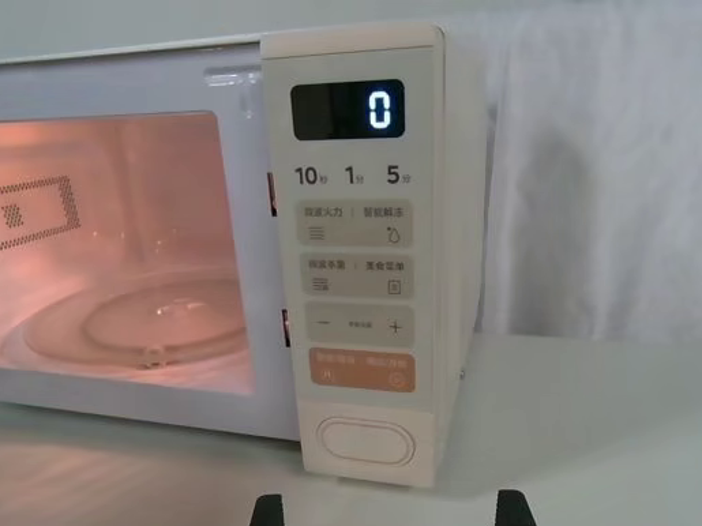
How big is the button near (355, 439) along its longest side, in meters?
0.058 meters
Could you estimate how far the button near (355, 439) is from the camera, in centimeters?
31.1 centimeters
